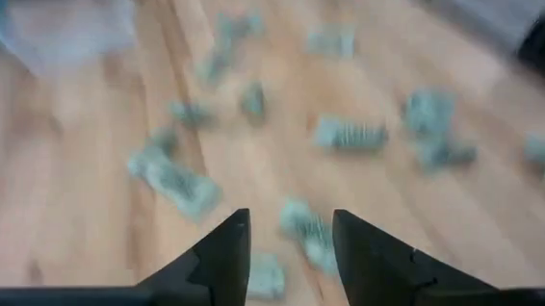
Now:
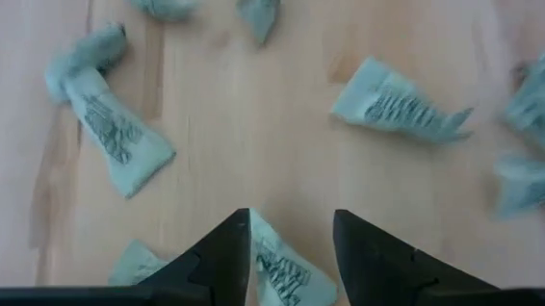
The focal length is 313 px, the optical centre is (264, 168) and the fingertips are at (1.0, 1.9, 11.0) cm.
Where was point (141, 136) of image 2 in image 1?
[201, 181]
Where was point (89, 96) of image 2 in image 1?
[163, 164]
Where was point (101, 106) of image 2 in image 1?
[172, 169]
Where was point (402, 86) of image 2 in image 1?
[344, 122]
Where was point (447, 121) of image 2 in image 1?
[374, 134]
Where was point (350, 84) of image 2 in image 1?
[317, 128]
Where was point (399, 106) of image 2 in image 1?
[347, 132]
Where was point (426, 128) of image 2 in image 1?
[366, 140]
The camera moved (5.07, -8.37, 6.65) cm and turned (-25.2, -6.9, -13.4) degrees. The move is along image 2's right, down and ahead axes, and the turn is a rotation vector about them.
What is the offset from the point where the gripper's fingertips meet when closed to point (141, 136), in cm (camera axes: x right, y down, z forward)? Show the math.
Match in image 1: (201, 181)
Lens distortion: small
With the camera's turn undone = (201, 181) rotated by (25.2, 6.9, 13.4) degrees = (251, 26)
Parallax in x = 251 − 141 = 110 px
Pixels from centre = 251 − 264 = -13 px
Depth = (focal length × move right − pixels from centre × move ahead) / parallax = (313 × 5.07 − (-13) × 6.65) / 110 = (1586.91 − (-86.45)) / 110 = 1673.36 / 110 = 15.2 cm
Right of the camera = (x − centre x) × depth / focal length = (141 − 264) × 15.2 / 313 = -6.0 cm
Down from the camera = (y − centre y) × depth / focal length = (136 − 168) × 15.2 / 313 = -1.6 cm
From the fingertips = (right, down, depth) − fingertips = (-6.0, -1.6, 15.2) − (1.0, 1.9, 11.0) = (-7.0, -3.5, 4.2) cm
Between the fingers? no
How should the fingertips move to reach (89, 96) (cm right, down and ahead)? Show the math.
Match in image 1: (163, 164)
Lens distortion: small
With the camera's turn undone = (163, 164) rotated by (25.2, 6.9, 13.4) degrees = (215, -3)
Parallax in x = 215 − 89 = 126 px
Pixels from centre = 215 − 264 = -49 px
Depth = (focal length × move right − pixels from centre × move ahead) / parallax = (313 × 5.07 − (-49) × 6.65) / 126 = (1586.91 − (-325.85)) / 126 = 1912.76 / 126 = 15.2 cm
Right of the camera = (x − centre x) × depth / focal length = (89 − 264) × 15.2 / 313 = -8.5 cm
Down from the camera = (y − centre y) × depth / focal length = (96 − 168) × 15.2 / 313 = -3.5 cm
From the fingertips = (right, down, depth) − fingertips = (-8.5, -3.5, 15.2) − (1.0, 1.9, 11.0) = (-9.5, -5.4, 4.2) cm
Between the fingers? no
